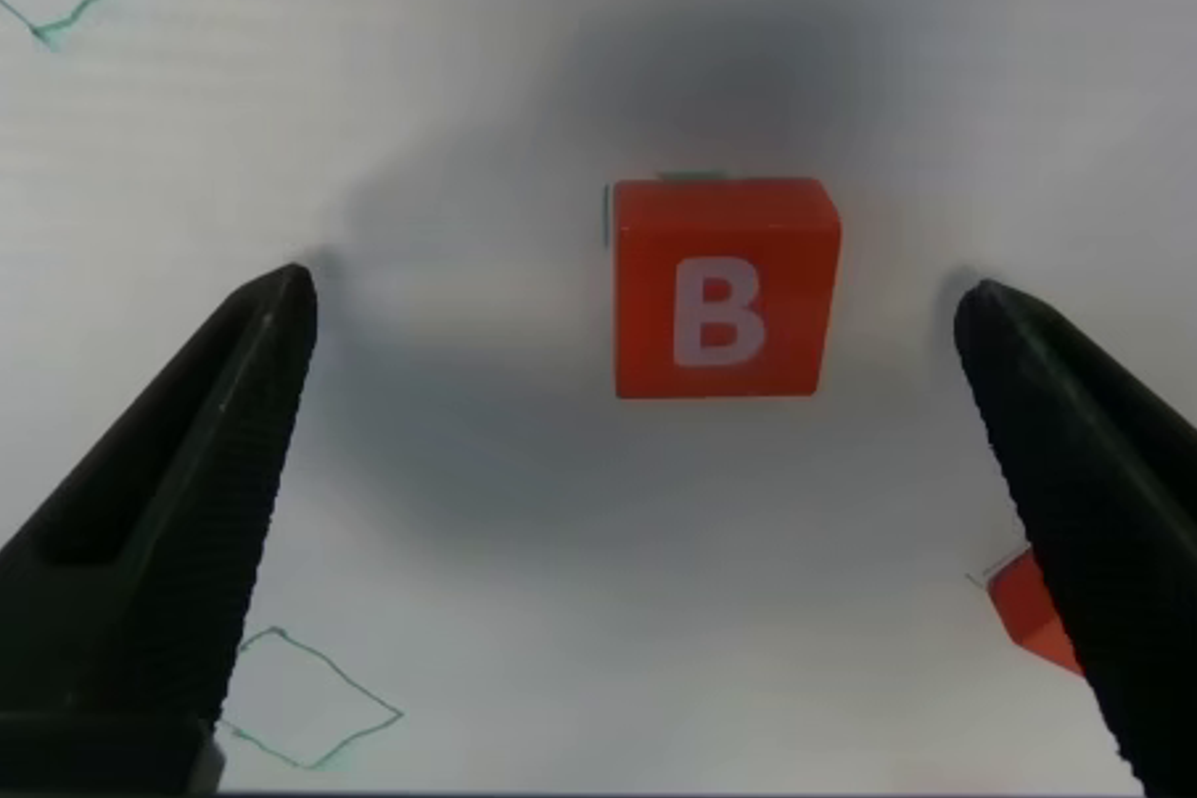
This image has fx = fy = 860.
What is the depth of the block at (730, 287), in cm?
11.5
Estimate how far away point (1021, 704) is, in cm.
19.2
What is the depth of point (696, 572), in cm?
16.9
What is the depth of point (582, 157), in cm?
12.3
